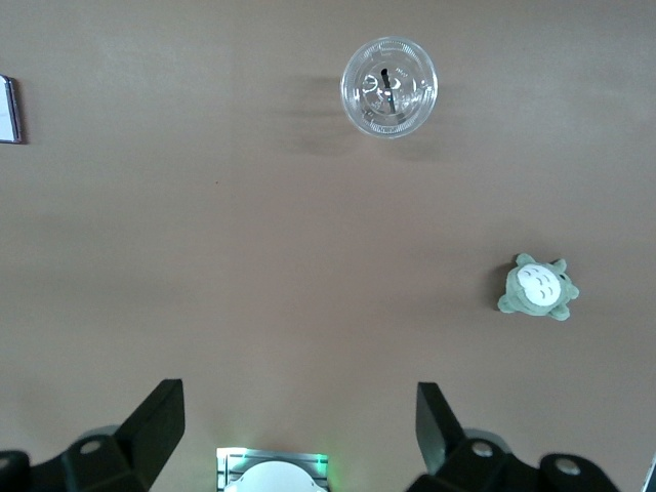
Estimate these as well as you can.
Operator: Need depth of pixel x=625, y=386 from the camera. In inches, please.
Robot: 26 inches
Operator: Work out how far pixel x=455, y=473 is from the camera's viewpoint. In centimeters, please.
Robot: 9 centimeters
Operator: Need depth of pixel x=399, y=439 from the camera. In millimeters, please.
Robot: 685 millimeters
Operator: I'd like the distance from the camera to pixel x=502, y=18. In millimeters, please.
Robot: 512 millimeters
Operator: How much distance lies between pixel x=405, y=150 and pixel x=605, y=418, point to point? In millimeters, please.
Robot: 573 millimeters
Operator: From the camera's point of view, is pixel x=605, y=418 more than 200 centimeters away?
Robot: No
